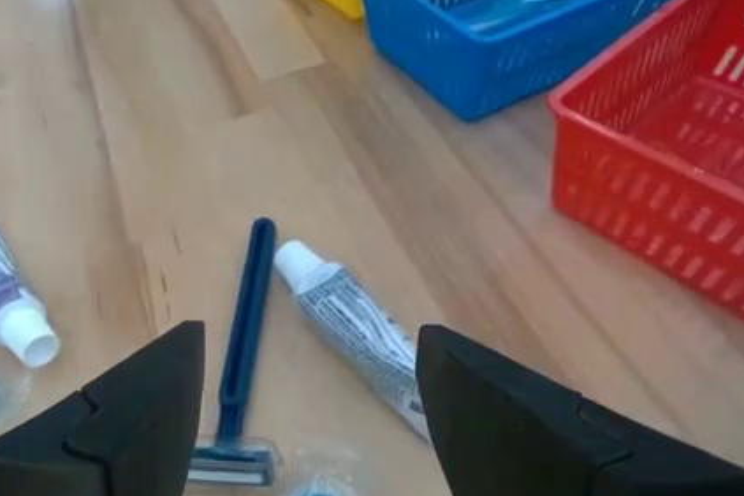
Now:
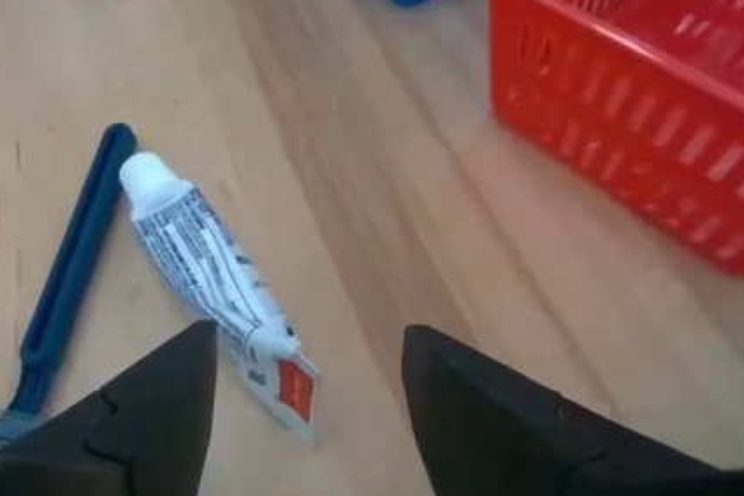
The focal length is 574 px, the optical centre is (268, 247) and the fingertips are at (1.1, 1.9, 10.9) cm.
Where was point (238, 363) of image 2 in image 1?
[403, 396]
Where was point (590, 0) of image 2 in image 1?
[617, 121]
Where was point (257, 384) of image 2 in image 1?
[415, 412]
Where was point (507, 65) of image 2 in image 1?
[567, 173]
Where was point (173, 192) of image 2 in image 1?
[327, 271]
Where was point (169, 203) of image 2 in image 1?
[325, 279]
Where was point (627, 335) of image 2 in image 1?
[683, 372]
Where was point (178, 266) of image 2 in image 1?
[348, 326]
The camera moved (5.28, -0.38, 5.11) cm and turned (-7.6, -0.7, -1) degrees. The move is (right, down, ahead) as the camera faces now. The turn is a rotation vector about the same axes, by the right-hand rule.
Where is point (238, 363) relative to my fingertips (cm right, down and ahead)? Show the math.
Same point in image 1: (403, 396)
Lens distortion: small
Corrected for the turn = (403, 396) rotated by (7.6, 0.7, 1) degrees = (405, 320)
Shift in x = 405 − 238 = 167 px
Pixels from centre = 405 − 268 = 137 px
Depth = (focal length × move right − pixels from centre × move ahead) / shift = (574 × 5.28 − 137 × 5.11) / 167 = (3030.72 − 700.07) / 167 = 2330.65 / 167 = 14.0 cm
Right of the camera = (x − centre x) × depth / focal length = (238 − 268) × 14.0 / 574 = -0.7 cm
Down from the camera = (y − centre y) × depth / focal length = (363 − 247) × 14.0 / 574 = 2.8 cm
Offset = (right, down, depth) − fingertips = (-0.7, 2.8, 14.0) − (1.1, 1.9, 10.9) = (-1.8, 0.9, 3.1) cm
Would the fingertips close on that exact spot? no
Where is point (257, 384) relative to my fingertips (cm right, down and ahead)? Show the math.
Same point in image 1: (415, 412)
Lens distortion: small
Corrected for the turn = (415, 412) rotated by (7.6, 0.7, 1) degrees = (416, 335)
Shift in x = 416 − 257 = 159 px
Pixels from centre = 416 − 268 = 148 px
Depth = (focal length × move right − pixels from centre × move ahead) / shift = (574 × 5.28 − 148 × 5.11) / 159 = (3030.72 − 756.28) / 159 = 2274.44 / 159 = 14.3 cm
Right of the camera = (x − centre x) × depth / focal length = (257 − 268) × 14.3 / 574 = -0.3 cm
Down from the camera = (y − centre y) × depth / focal length = (384 − 247) × 14.3 / 574 = 3.4 cm
Offset = (right, down, depth) − fingertips = (-0.3, 3.4, 14.3) − (1.1, 1.9, 10.9) = (-1.4, 1.5, 3.4) cm
Would the fingertips close on that exact spot? no
